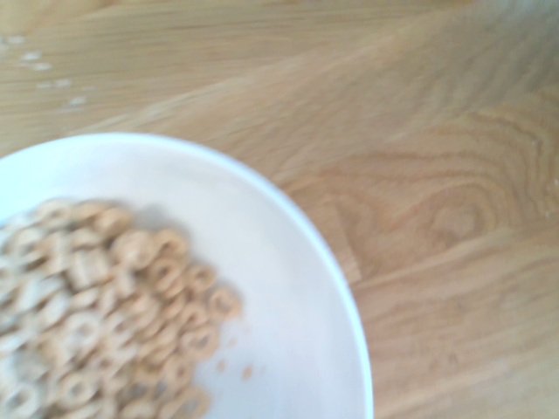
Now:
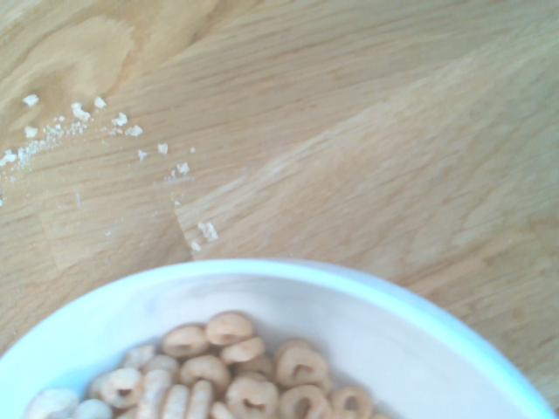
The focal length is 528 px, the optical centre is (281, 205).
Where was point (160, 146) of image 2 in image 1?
[62, 81]
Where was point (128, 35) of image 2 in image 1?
out of view
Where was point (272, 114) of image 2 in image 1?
[156, 71]
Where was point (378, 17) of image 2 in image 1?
[244, 17]
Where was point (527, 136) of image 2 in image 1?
[328, 114]
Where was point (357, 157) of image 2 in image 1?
[216, 112]
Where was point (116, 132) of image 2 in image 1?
[26, 64]
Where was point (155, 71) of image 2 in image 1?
[67, 23]
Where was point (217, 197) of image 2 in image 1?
[103, 126]
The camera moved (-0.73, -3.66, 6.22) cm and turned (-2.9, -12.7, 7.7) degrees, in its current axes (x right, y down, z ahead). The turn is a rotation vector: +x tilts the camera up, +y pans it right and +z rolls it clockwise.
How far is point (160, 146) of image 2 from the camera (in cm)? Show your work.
Same point in image 1: (62, 81)
Lens distortion: small
Corrected for the turn = (62, 81) rotated by (2.9, 12.7, -7.7) degrees = (172, 83)
Parallax in y = 83 - 146 = -63 px
Pixels from centre = 83 - 205 = -122 px
Depth = (focal length × move down - pixels from centre × move ahead) / parallax = (528 × (-3.66) - (-122) × 6.22) / (-63) = (-1932.48 - (-758.84)) / (-63) = -1173.64 / (-63) = 18.6 cm
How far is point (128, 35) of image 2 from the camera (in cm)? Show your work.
Same point in image 1: out of view, so can't triangulate
Depth ≈ 19.5 cm
